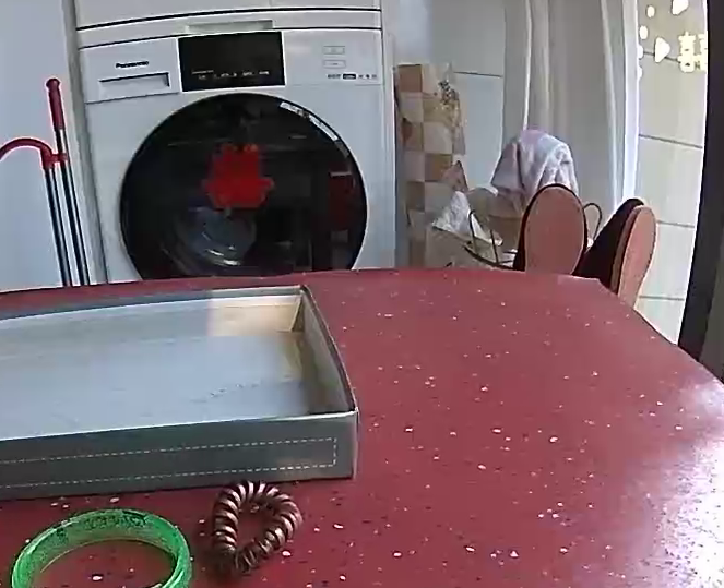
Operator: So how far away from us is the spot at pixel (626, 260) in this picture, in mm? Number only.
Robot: 1018
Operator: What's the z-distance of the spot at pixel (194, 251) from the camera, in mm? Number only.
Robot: 1378
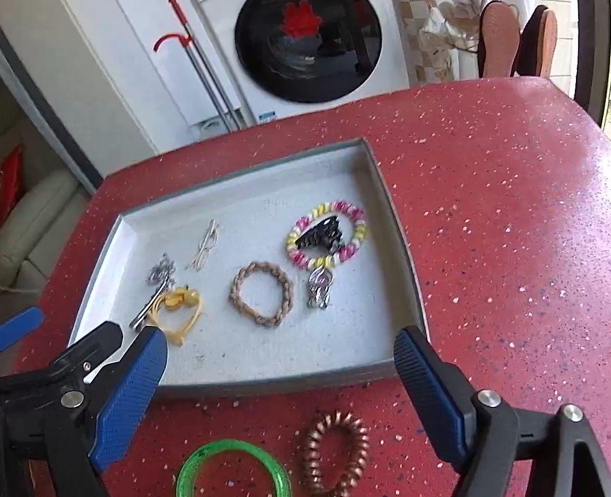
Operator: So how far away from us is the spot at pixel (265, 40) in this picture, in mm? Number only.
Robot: 961
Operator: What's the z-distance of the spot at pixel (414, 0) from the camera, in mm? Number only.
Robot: 876
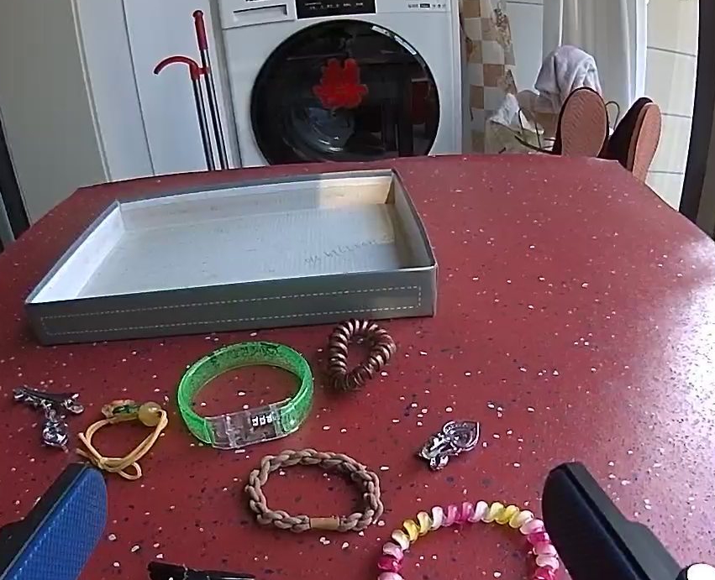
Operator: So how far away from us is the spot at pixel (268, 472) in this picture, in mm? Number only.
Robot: 228
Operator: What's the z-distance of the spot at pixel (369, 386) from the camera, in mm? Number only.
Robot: 286
